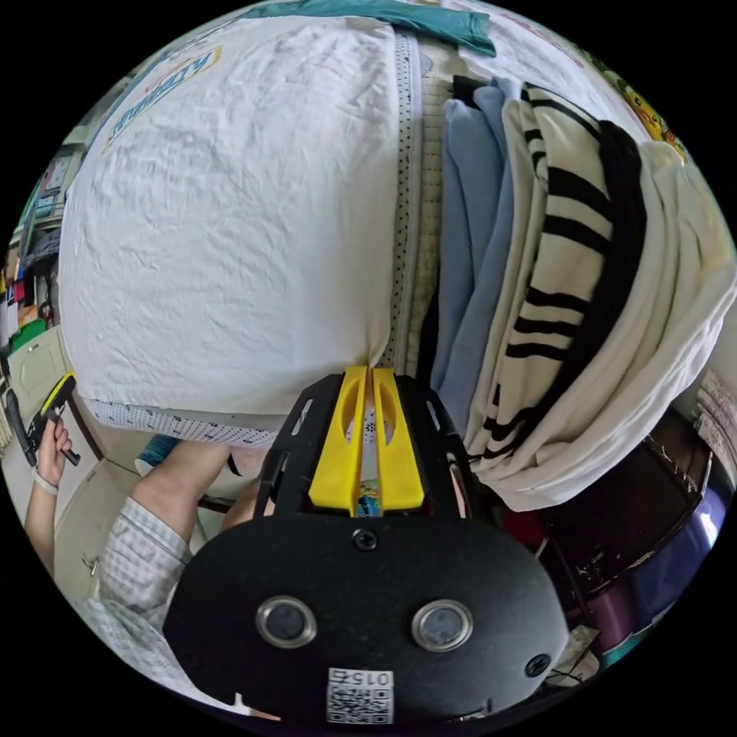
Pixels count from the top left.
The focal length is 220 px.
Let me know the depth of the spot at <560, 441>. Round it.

12 cm

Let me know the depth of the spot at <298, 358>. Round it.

17 cm

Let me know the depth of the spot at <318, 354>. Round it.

17 cm

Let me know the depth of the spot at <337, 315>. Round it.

16 cm

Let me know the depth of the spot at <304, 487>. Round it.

6 cm

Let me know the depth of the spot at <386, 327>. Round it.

17 cm

